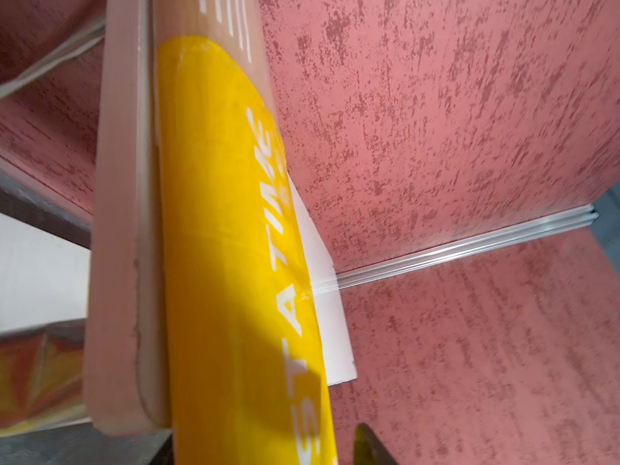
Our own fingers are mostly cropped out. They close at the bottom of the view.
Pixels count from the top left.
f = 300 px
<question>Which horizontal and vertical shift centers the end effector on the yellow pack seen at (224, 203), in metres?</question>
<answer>0.011 to the left and 0.066 up</answer>
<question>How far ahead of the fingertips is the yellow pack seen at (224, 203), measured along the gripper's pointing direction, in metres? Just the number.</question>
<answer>0.016</answer>
